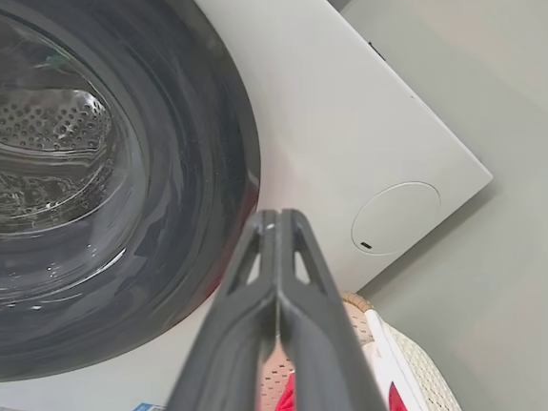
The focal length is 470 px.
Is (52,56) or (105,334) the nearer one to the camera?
(52,56)

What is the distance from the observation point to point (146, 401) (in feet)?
2.14

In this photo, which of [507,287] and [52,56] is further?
[507,287]

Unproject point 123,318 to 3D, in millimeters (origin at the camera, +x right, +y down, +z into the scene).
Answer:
(-160, 120, 508)

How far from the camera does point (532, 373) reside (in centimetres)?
45.2

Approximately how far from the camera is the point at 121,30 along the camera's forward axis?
36.6cm

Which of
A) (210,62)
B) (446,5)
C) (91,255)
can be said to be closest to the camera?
(210,62)

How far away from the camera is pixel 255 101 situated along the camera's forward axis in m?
0.43

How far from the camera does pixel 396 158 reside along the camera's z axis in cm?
51.0

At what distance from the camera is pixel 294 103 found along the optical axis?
440mm

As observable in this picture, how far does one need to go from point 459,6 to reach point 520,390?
65.3cm

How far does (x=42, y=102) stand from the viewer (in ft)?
1.47

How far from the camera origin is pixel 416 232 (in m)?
0.58

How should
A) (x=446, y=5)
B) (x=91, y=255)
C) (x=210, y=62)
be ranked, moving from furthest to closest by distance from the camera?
(x=446, y=5) → (x=91, y=255) → (x=210, y=62)

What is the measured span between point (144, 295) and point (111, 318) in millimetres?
47

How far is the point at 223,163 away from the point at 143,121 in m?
0.08

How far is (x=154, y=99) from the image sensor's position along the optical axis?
405 mm

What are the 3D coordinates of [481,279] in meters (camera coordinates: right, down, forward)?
(0.247, 0.088, 0.544)

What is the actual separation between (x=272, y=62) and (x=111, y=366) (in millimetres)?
420

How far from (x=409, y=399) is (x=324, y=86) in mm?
287

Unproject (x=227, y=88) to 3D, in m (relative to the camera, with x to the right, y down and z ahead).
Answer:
(-0.039, -0.098, 0.398)

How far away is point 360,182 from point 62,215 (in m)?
0.32

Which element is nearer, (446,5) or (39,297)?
(39,297)
